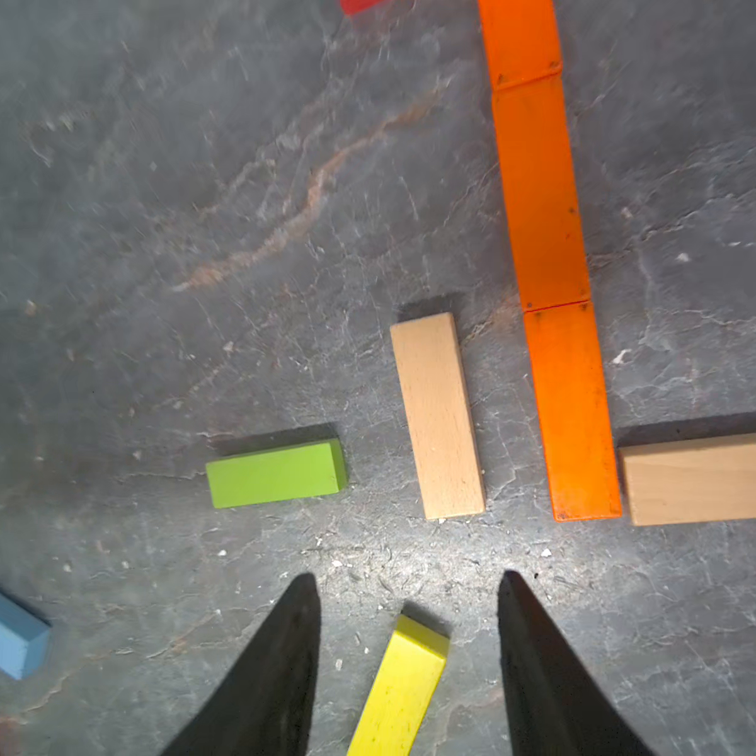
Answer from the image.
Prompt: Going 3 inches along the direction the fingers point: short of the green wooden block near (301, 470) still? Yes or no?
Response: yes

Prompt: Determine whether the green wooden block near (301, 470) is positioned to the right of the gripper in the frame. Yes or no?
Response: no

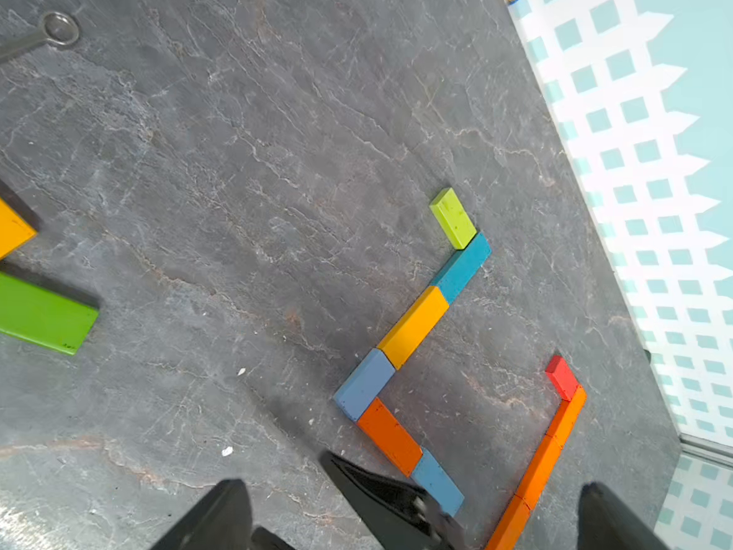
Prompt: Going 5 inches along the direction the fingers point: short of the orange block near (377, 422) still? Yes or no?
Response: yes

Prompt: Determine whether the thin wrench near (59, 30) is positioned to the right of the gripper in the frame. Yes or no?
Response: no

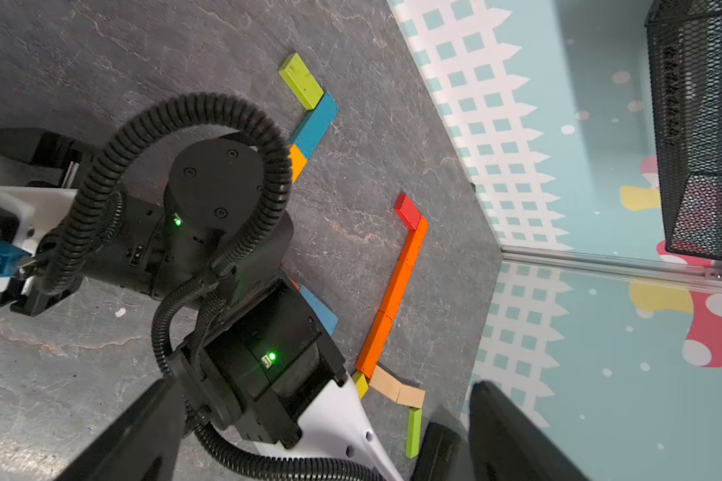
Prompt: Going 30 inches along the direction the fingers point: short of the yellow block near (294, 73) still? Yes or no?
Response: no

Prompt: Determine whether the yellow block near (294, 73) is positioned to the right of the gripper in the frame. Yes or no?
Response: no

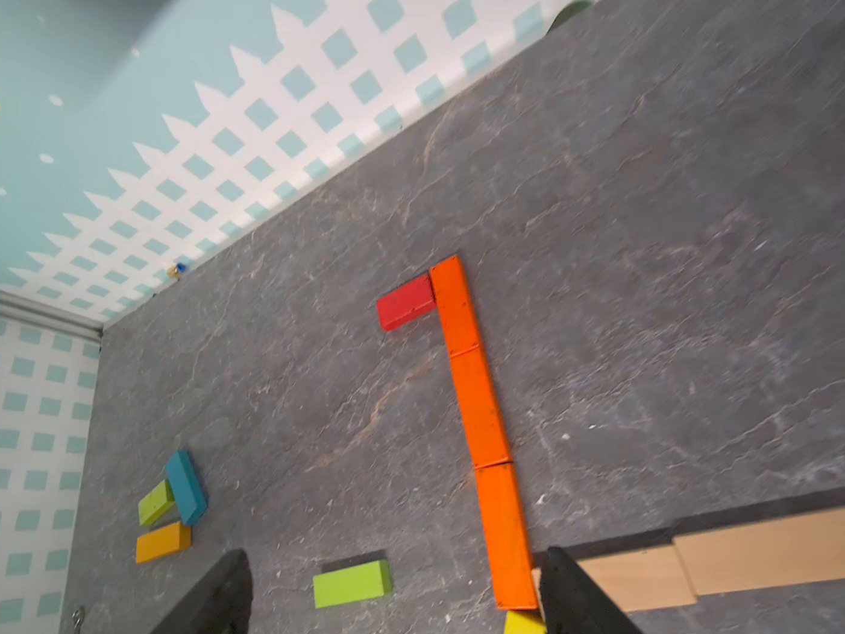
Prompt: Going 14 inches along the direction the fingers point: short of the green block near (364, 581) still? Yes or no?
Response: no

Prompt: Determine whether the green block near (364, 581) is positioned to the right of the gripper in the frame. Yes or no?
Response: no

